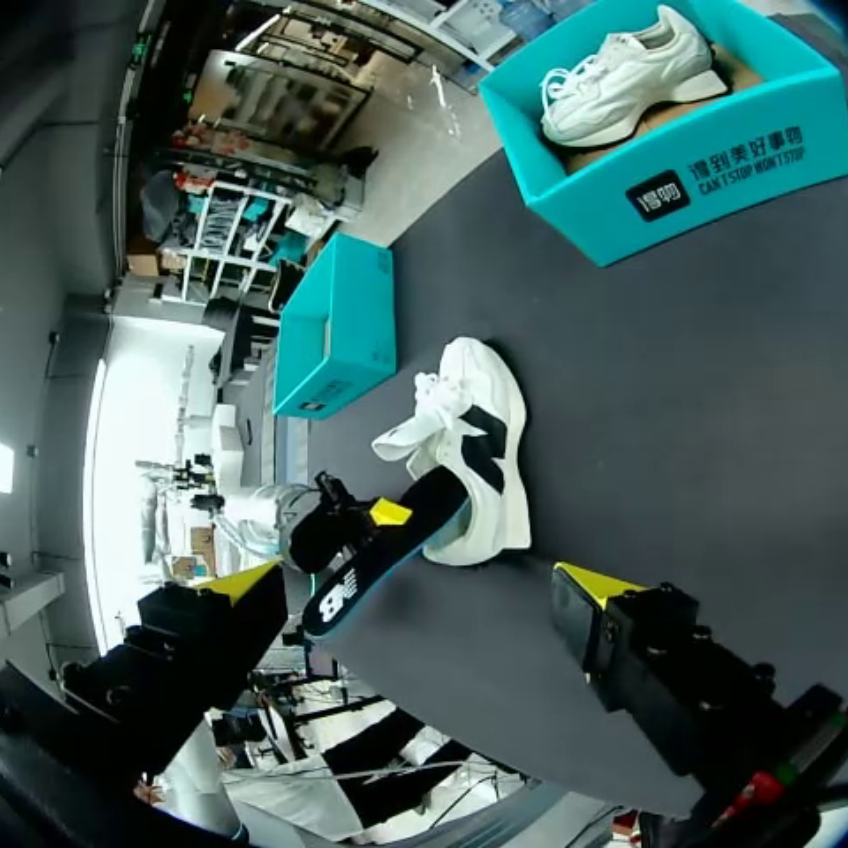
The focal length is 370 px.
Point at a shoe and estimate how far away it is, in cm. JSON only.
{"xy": [465, 428], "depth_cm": 41.4}
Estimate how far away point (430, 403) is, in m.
0.43
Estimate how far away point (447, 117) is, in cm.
192.1
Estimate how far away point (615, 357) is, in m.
0.35
